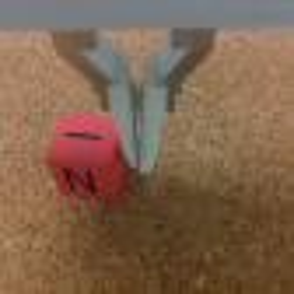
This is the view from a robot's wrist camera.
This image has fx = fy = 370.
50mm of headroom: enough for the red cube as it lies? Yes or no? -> yes
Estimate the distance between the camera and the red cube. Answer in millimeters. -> 191mm
